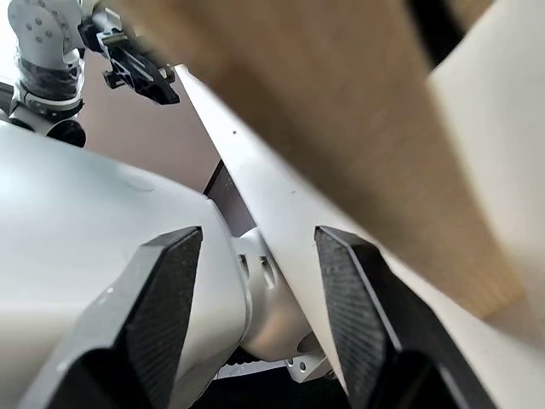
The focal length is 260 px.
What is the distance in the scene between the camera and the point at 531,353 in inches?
3.72

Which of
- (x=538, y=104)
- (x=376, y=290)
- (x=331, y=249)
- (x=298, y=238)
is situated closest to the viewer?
(x=376, y=290)

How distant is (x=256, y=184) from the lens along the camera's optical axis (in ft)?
0.861

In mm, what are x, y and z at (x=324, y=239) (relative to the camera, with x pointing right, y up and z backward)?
(19, -7, -88)

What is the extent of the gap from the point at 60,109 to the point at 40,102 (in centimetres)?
2.2

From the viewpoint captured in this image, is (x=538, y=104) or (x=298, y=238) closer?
(x=538, y=104)

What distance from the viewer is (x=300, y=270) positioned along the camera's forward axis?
20.3cm

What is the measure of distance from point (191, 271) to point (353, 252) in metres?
0.058

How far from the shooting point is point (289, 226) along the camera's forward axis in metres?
0.218

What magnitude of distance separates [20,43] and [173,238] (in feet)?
1.173

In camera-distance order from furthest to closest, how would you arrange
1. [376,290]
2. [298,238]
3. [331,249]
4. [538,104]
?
[298,238], [538,104], [331,249], [376,290]

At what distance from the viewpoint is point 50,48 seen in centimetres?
28.0

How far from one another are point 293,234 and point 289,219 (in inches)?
0.56

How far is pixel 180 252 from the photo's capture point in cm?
8.1

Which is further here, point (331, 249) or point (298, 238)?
point (298, 238)

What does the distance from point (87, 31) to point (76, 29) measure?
14mm

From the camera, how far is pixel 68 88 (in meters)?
0.322

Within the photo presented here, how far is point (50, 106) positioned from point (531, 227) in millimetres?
461

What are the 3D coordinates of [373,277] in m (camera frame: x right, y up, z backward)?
(0.025, -0.014, -0.062)

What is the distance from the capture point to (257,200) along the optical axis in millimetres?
258

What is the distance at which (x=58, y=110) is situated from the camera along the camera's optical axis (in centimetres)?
33.2

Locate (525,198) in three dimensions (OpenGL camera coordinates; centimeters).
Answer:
(10.2, 0.8, -10.1)
